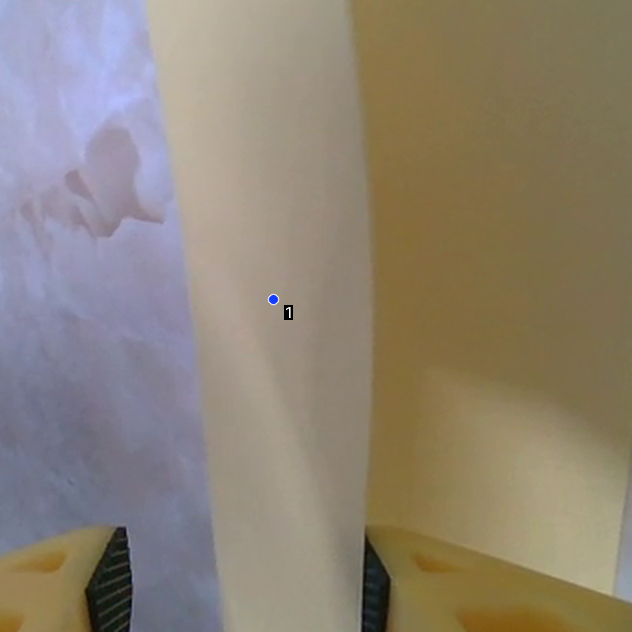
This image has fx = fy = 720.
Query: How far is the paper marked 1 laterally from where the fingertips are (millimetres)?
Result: 7 to the right
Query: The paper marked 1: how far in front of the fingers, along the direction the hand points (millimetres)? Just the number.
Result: 65
